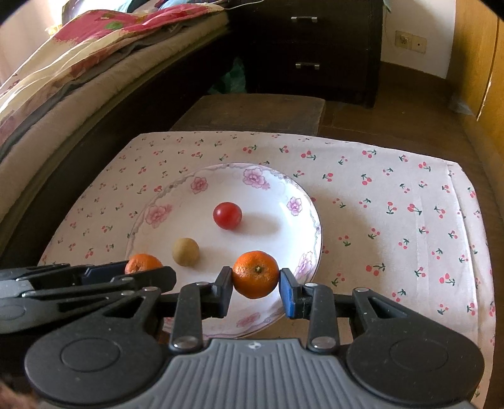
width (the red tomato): 3 centimetres.
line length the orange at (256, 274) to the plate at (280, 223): 10 centimetres.
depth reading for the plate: 23 centimetres.
